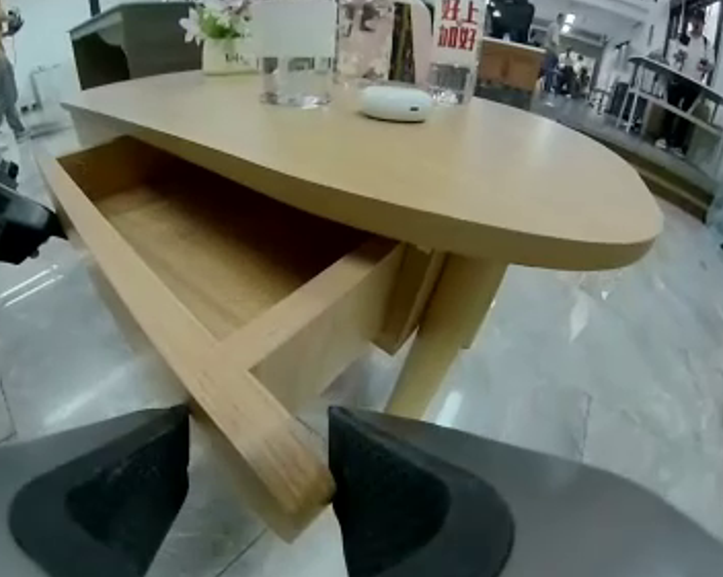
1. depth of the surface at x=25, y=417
13.0 inches.
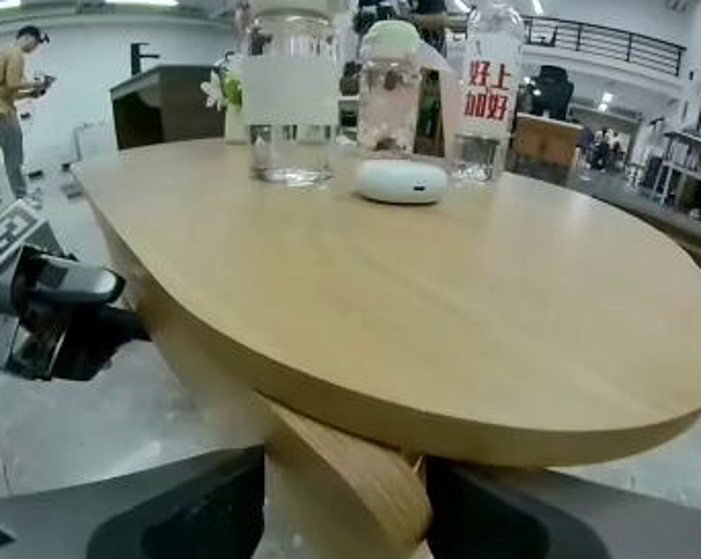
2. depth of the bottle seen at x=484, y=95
11.3 inches.
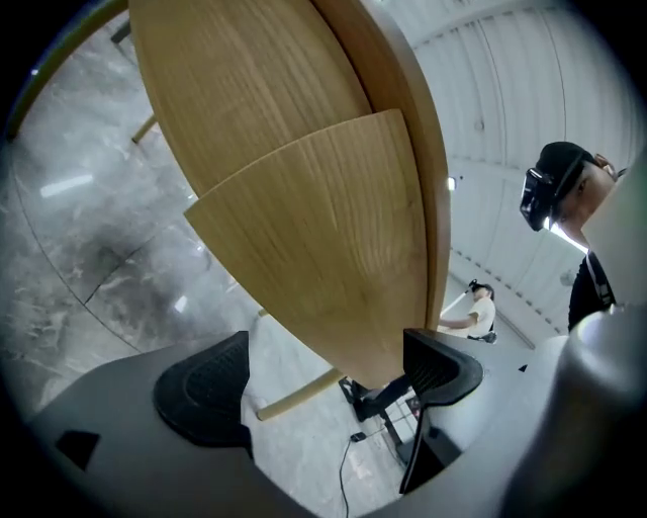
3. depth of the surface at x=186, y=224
15.8 inches.
